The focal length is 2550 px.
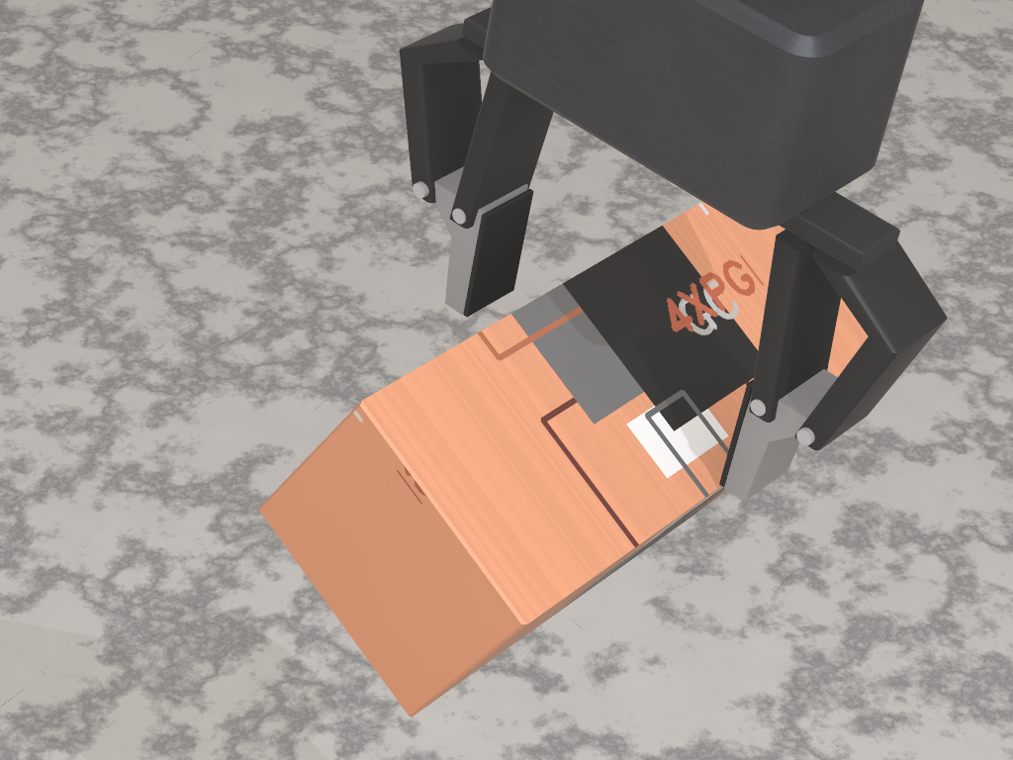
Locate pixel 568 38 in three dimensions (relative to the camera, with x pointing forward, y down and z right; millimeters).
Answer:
(630, -84, 15)

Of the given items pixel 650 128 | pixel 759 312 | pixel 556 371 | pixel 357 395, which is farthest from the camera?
pixel 357 395

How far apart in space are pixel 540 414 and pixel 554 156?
1.649 m

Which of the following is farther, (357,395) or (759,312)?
(357,395)

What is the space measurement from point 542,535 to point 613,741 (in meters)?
1.083

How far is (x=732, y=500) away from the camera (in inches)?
75.59

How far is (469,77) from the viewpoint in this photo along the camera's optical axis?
70.8 centimetres

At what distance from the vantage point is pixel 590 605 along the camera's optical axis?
1.818 m

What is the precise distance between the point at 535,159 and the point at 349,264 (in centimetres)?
144.5

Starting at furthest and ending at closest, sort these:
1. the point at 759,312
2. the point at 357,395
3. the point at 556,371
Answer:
1. the point at 357,395
2. the point at 759,312
3. the point at 556,371

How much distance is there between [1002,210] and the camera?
7.427ft

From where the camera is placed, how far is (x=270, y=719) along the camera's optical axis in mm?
1710

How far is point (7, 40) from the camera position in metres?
2.424

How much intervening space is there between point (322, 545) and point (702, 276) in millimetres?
135

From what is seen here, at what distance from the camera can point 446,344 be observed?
206.2 cm

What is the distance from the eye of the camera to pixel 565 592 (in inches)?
25.29

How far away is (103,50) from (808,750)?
107.3 cm

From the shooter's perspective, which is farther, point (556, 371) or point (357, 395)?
point (357, 395)

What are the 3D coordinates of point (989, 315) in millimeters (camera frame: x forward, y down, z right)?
(2132, -54, 404)

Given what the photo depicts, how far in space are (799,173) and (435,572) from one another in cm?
13.6

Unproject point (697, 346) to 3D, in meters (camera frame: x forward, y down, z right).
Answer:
(0.705, -0.009, 0.053)

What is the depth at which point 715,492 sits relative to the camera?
700mm
